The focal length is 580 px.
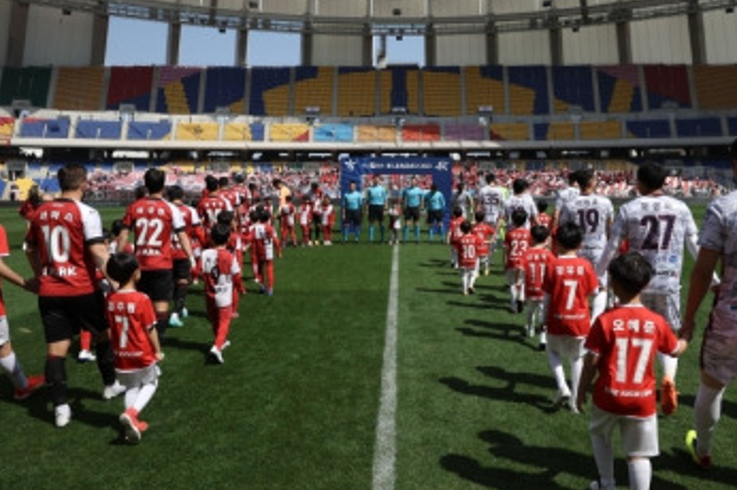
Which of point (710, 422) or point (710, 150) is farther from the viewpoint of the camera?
point (710, 150)

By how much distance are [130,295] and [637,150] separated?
50156mm

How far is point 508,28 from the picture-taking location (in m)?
49.0

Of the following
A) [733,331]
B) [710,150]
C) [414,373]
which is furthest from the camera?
[710,150]

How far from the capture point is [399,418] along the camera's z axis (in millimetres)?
5131

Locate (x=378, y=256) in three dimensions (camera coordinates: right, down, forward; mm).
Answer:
(304, 290, 15435)

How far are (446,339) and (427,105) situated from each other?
46.5 meters

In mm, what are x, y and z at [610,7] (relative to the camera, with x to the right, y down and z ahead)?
(17615, -17266, 40219)

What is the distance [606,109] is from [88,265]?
50.1m

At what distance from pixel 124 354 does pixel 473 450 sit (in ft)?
9.44

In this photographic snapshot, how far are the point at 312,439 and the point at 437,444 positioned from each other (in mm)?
1018

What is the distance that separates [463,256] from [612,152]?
1698 inches

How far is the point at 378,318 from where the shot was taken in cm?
884

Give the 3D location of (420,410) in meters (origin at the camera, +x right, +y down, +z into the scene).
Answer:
(0.50, 1.51, 5.31)

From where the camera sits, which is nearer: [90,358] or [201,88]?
[90,358]

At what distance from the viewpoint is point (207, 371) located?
658 centimetres

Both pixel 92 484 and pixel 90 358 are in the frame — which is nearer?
pixel 92 484

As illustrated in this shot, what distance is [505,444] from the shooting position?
183 inches

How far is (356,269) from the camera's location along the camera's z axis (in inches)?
527

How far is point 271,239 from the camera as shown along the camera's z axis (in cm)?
997

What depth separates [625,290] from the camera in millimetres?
3624

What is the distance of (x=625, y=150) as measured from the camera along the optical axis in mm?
47942

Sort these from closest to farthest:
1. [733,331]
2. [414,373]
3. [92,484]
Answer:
1. [733,331]
2. [92,484]
3. [414,373]
